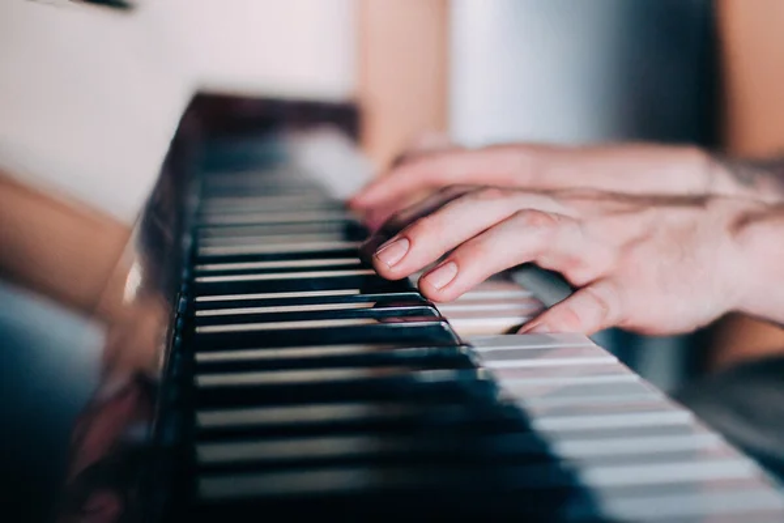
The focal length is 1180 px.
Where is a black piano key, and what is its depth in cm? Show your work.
Location: (361, 416)
Opposite edges: (196, 424), (515, 411)
Size in pixels = sqrt((515 - 196)^2 + (424 - 411)^2) = 319 px
True size ≈ 9.3 cm
Distance = focal length * true size / size in pixels = 1180 * 9.3 / 319 = 34.4 cm
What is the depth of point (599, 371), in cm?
37.7
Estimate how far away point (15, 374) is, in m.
0.318
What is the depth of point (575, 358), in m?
0.387
